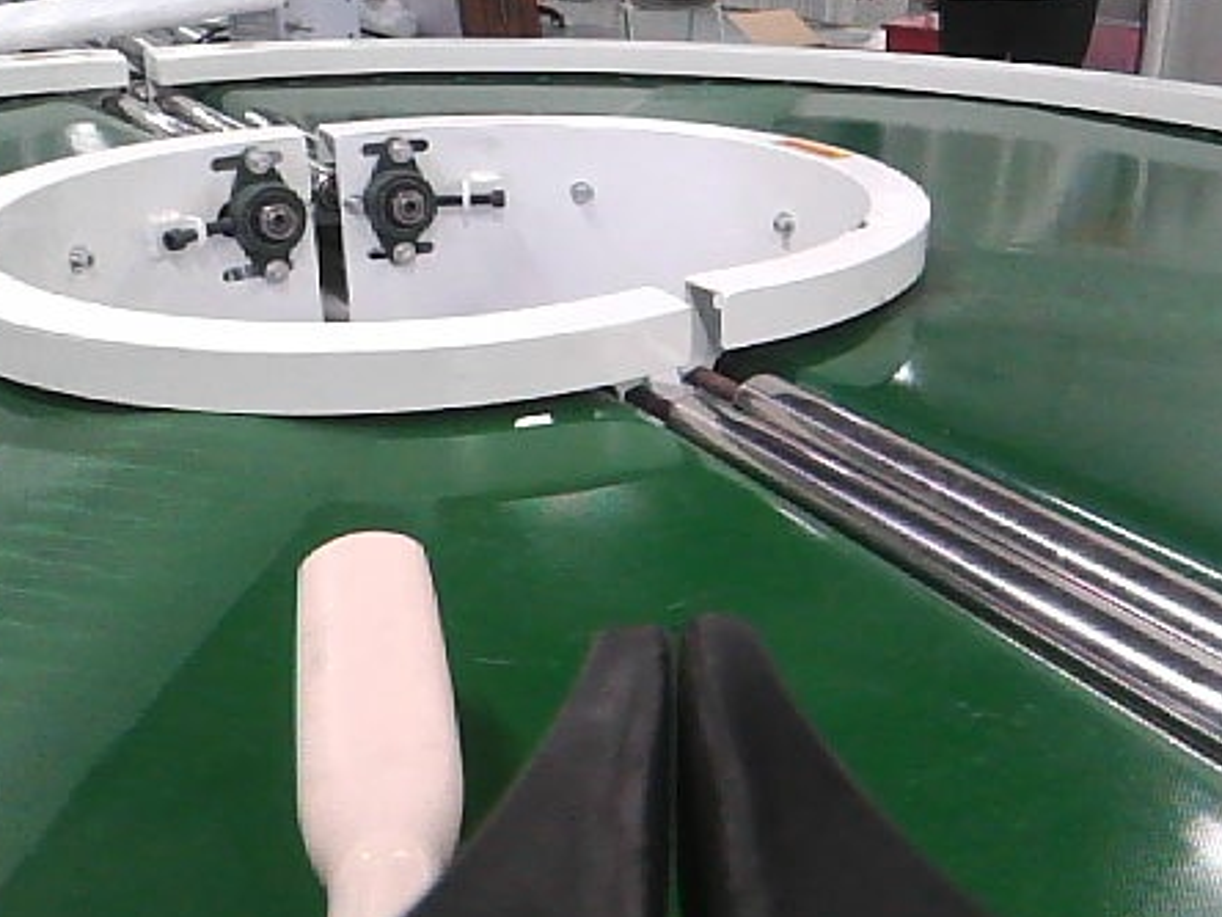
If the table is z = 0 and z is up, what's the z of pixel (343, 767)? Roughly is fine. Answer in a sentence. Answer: It's 6 centimetres up.
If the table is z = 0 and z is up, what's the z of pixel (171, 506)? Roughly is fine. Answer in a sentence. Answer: Its height is 0 centimetres.
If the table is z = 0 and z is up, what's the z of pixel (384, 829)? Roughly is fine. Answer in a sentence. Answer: It's 6 centimetres up.
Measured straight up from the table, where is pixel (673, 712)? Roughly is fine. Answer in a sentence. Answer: It's 19 centimetres up.
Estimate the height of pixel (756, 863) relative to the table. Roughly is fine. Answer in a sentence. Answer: It's 20 centimetres up.
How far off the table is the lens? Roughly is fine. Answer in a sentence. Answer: It's 25 centimetres up.
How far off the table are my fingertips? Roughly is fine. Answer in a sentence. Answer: The tips are 18 centimetres up.
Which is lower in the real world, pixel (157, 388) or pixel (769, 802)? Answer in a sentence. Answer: It's pixel (157, 388).
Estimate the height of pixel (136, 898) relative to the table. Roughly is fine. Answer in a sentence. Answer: Its height is 0 centimetres.
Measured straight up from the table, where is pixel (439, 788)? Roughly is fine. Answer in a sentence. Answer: It's 6 centimetres up.
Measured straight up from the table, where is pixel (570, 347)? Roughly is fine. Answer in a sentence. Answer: Its height is 3 centimetres.
